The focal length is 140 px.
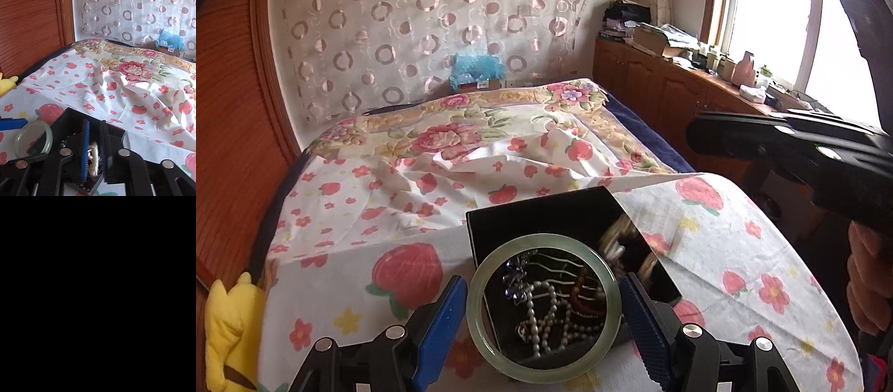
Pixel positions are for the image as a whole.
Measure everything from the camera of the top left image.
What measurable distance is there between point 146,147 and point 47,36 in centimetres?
113.2

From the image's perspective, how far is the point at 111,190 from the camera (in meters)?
0.21

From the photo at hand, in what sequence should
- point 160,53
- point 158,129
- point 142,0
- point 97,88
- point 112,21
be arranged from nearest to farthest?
point 158,129, point 97,88, point 160,53, point 142,0, point 112,21

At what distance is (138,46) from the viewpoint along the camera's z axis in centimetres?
189.6

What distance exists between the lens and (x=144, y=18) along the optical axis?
1.59 metres

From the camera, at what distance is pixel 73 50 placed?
1124 millimetres

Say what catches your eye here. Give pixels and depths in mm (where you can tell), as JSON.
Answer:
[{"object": "bangle", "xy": [18, 142]}, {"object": "cream bead necklace", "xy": [93, 159]}, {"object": "wooden wardrobe", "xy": [3, 15], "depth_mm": 628}, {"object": "box", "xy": [70, 118], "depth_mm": 293}]

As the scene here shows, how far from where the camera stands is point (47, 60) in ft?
3.31

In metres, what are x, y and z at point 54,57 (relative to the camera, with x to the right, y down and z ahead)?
(-0.340, -0.314, 1.044)

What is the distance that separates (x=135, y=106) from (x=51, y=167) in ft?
2.29

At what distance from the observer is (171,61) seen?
42.12 inches

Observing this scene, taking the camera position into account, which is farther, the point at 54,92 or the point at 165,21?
the point at 165,21

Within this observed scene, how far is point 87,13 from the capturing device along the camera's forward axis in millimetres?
1884

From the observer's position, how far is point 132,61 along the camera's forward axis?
1115 mm

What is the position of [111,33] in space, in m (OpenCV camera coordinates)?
(0.208, -0.963, 1.946)

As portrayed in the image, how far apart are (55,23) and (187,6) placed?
62.54 inches

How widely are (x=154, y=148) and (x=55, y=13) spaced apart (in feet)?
4.08

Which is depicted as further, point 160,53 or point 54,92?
point 160,53
